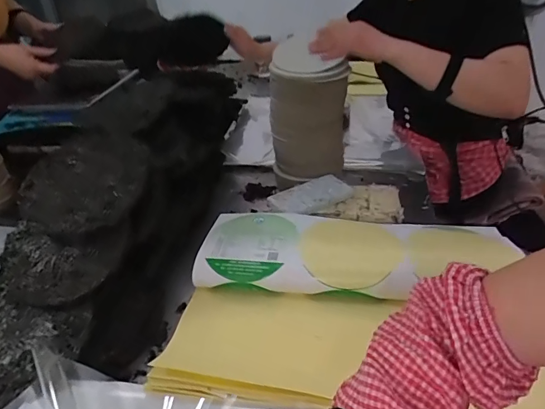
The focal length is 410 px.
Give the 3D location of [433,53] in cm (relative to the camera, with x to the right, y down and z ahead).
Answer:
(26.8, -25.2, 67.9)

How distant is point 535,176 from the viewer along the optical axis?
5.548ft

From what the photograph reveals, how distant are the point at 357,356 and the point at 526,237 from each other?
2.500 feet

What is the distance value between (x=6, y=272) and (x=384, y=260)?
558 millimetres

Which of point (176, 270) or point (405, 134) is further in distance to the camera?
point (405, 134)

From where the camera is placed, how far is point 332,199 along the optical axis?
0.768 metres

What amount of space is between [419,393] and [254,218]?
454mm

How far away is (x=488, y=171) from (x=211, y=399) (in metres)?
0.867

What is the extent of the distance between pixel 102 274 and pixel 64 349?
0.346 feet

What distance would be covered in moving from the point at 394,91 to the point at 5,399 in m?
0.862

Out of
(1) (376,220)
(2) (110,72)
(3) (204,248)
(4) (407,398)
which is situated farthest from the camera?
(2) (110,72)

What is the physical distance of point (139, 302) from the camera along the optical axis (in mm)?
602

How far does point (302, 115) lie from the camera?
2.469 feet

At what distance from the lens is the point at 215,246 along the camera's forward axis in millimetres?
673

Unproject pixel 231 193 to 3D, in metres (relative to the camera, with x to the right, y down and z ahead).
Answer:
(-0.092, -0.024, 0.915)

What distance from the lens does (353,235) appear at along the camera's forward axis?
63.8cm

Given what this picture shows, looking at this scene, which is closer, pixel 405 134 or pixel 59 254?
pixel 59 254

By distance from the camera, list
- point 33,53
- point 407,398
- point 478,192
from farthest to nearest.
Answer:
point 478,192
point 33,53
point 407,398

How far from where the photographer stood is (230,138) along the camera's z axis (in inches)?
45.74

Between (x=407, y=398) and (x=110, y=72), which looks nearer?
(x=407, y=398)

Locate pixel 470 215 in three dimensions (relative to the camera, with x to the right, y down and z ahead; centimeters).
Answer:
(50.9, 2.9, 104.7)

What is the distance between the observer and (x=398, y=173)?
959 millimetres

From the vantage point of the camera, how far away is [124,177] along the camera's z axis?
2.033 feet
